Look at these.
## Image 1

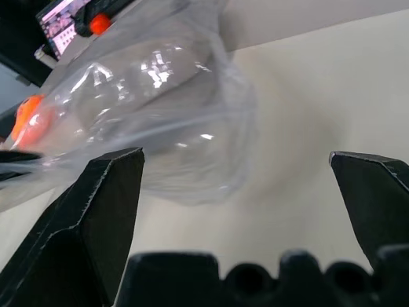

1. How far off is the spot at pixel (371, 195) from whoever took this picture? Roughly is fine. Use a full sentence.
As far as I can tell, the spot at pixel (371, 195) is 8 centimetres from the camera.
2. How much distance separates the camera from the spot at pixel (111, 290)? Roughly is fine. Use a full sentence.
Seen from the camera, the spot at pixel (111, 290) lies at a depth of 7 centimetres.
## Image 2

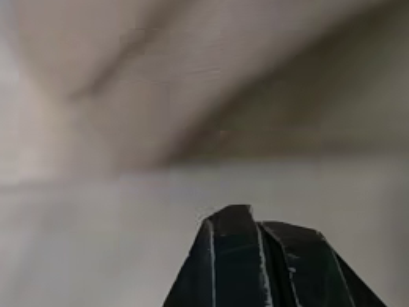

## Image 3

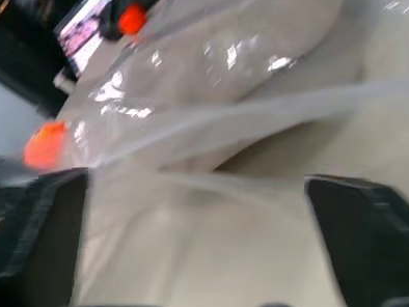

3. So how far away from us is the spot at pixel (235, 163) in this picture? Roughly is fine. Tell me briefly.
The depth of the spot at pixel (235, 163) is 26 centimetres.
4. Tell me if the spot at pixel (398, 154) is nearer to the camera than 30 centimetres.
Yes.
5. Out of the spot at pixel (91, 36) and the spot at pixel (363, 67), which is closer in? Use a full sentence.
In the comparison between the spot at pixel (91, 36) and the spot at pixel (363, 67), the closer to the camera is the spot at pixel (363, 67).
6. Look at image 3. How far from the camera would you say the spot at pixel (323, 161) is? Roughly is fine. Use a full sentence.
The range from the camera to the spot at pixel (323, 161) is 21 centimetres.
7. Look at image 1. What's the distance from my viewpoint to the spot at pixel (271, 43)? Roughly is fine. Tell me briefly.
The depth of the spot at pixel (271, 43) is 31 centimetres.
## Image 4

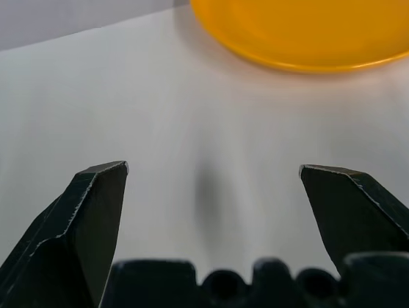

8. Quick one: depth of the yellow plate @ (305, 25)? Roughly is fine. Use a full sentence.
Seen from the camera, the yellow plate @ (305, 25) lies at a depth of 23 centimetres.
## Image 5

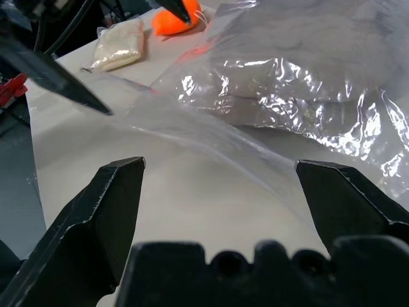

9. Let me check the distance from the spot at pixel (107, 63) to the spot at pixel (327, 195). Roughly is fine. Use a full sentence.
A string stretched from the spot at pixel (107, 63) to the spot at pixel (327, 195) would measure 45 centimetres.
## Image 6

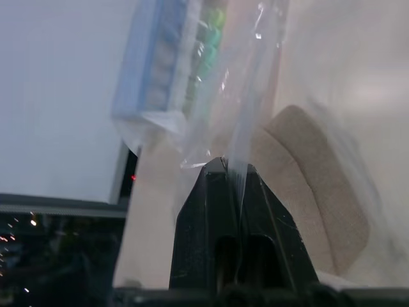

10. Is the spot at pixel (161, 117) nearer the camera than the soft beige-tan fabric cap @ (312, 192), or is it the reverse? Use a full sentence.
Looking at the spot at pixel (161, 117) and the soft beige-tan fabric cap @ (312, 192), what sits nearer the lens is the soft beige-tan fabric cap @ (312, 192).
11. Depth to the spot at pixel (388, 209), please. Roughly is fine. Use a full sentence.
The spot at pixel (388, 209) has a depth from the camera of 20 centimetres.
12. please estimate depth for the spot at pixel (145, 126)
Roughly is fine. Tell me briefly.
The depth of the spot at pixel (145, 126) is 41 centimetres.
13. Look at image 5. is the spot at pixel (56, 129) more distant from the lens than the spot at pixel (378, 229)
Yes.
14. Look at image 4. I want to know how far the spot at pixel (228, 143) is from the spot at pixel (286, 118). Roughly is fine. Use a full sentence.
Between the spot at pixel (228, 143) and the spot at pixel (286, 118), the distance is 4 centimetres.
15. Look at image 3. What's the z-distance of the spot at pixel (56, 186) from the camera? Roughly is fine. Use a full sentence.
The spot at pixel (56, 186) appears at a camera distance of 8 centimetres.
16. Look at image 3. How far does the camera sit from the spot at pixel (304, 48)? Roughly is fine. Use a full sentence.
The camera is separated from the spot at pixel (304, 48) by 24 centimetres.
